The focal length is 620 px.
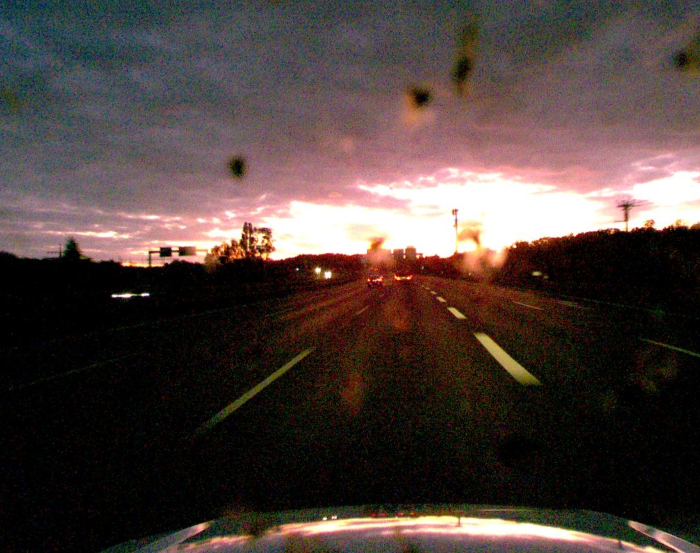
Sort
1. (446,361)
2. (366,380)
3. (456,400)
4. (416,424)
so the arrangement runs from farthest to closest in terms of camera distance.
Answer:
1. (446,361)
2. (366,380)
3. (456,400)
4. (416,424)

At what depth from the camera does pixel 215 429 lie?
648cm

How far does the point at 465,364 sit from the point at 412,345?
3.07 m

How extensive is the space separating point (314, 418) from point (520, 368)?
4.17 metres

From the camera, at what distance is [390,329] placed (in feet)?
57.1

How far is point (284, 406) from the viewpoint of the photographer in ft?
24.4

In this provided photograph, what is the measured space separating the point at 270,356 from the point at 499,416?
6.63 metres

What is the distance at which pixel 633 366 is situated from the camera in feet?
31.5

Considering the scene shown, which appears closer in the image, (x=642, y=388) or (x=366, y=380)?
(x=642, y=388)

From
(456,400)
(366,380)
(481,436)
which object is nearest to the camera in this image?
(481,436)

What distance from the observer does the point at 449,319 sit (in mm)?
20467

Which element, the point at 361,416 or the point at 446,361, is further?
the point at 446,361

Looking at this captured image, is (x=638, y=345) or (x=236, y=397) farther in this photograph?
(x=638, y=345)

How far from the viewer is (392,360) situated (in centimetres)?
1108

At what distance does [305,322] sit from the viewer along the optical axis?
21.1 metres

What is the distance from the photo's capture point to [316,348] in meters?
13.4

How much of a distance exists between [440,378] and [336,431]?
127 inches

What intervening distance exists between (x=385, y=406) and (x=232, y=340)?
30.2 feet

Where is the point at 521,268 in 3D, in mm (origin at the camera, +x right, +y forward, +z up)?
(21744, 77324, 998)

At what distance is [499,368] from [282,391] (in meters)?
3.50

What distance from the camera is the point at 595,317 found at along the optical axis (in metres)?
19.2

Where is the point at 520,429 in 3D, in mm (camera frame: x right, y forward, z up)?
(1657, 5925, -1470)

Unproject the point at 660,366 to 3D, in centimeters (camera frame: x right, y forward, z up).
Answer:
(489, 944, -140)
